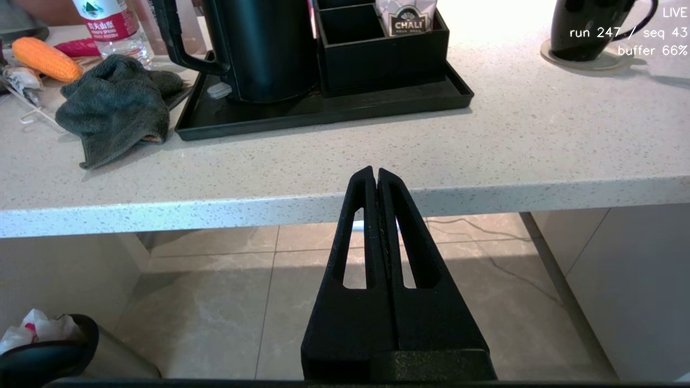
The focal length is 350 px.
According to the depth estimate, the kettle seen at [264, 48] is 0.423 m from the camera.
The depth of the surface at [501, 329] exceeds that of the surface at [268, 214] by 0.770 m.
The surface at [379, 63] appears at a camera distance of 0.457 m.
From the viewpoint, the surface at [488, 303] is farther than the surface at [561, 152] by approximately 0.825 m.
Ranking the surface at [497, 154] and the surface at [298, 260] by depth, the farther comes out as the surface at [298, 260].
